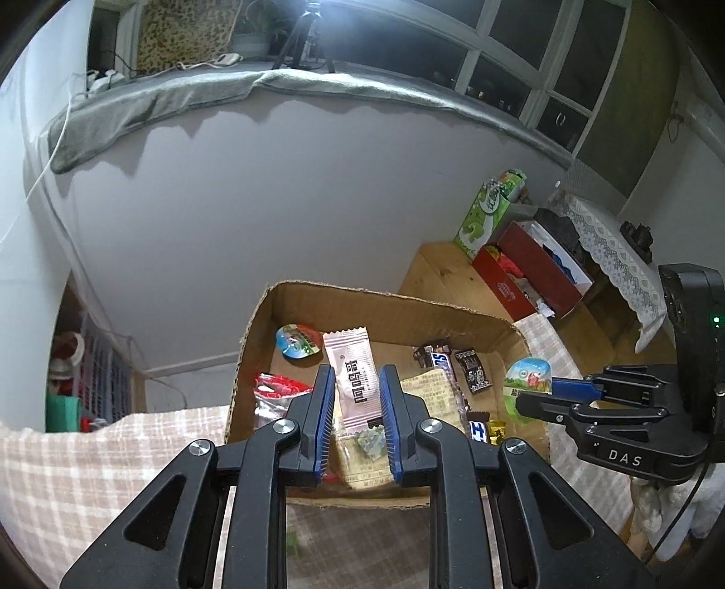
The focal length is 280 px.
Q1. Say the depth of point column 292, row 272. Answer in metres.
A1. 0.708 metres

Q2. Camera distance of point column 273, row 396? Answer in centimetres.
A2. 20.0 centimetres

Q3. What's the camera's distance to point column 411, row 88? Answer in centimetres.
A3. 53.2 centimetres

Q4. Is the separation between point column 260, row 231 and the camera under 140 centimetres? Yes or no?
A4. yes

